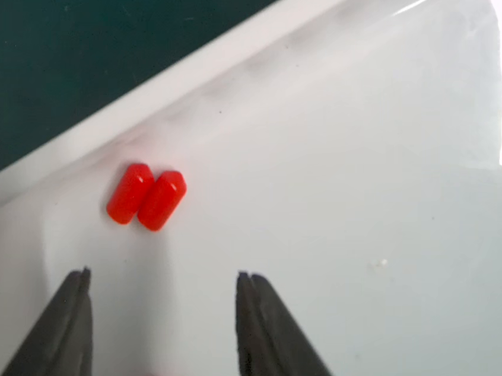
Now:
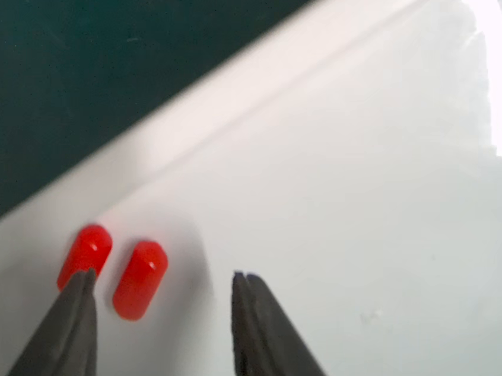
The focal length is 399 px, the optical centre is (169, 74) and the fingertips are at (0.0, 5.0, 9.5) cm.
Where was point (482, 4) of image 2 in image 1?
[480, 6]
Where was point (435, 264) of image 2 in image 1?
[432, 228]
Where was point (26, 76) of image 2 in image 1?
[100, 43]
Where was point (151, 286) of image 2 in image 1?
[171, 204]
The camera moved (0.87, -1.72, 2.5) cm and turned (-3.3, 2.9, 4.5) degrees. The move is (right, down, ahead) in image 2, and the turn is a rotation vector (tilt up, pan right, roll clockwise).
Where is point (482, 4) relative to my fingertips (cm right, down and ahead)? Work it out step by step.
Same point in image 1: (480, 6)
Lens distortion: small
Without the rotation = (480, 6) rotated by (3.3, -2.9, -4.5) degrees = (446, -38)
Disparity in y = -38 − 4 = -42 px
Pixels from centre = -38 − 74 = -112 px
Depth = (focal length × move down − pixels from centre × move ahead) ÷ disparity = (399 × (-1.72) − (-112) × 2.5) ÷ (-42) = (-686.28 − (-280)) ÷ (-42) = -406.28 ÷ (-42) = 9.7 cm
Right of the camera = (x − centre x) × depth ÷ focal length = (482 − 169) × 9.7 ÷ 399 = 7.6 cm
Down from the camera = (y − centre y) × depth ÷ focal length = (4 − 74) × 9.7 ÷ 399 = -1.7 cm
From the fingertips = (right, down, depth) − fingertips = (7.6, -1.7, 9.7) − (0.0, 5.0, 9.5) = (7.6, -6.7, 0.2) cm
Is that point where the fingertips would close? no
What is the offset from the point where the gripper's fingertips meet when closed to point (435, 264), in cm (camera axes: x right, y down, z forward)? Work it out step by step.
Same point in image 1: (432, 228)
Lens distortion: small
Without the rotation = (432, 228) rotated by (3.3, -2.9, -4.5) degrees = (409, 179)
Disparity in y = 179 − 264 = -85 px
Pixels from centre = 179 − 74 = 105 px
Depth = (focal length × move down − pixels from centre × move ahead) ÷ disparity = (399 × (-1.72) − 105 × 2.5) ÷ (-85) = (-686.28 − 262.5) ÷ (-85) = -948.78 ÷ (-85) = 11.2 cm
Right of the camera ≈ 7.5 cm
Down from the camera ≈ 5.0 cm
From the fingertips = (right, down, depth) − fingertips = (7.5, 5.0, 11.2) − (0.0, 5.0, 9.5) = (7.5, 0.0, 1.7) cm
Is that point where the fingertips would close? no
